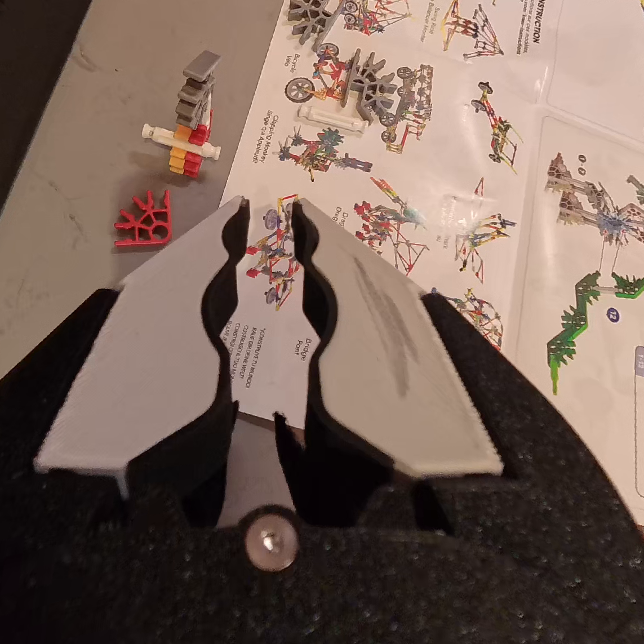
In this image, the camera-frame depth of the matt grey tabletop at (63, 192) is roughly 17.9 centimeters.
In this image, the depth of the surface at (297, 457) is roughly 20.3 centimeters.
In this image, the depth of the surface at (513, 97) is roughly 23.2 centimeters.
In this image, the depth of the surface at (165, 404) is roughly 7.2 centimeters.
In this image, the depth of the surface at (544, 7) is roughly 24.0 centimeters.
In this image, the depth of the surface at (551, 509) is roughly 6.7 centimeters.
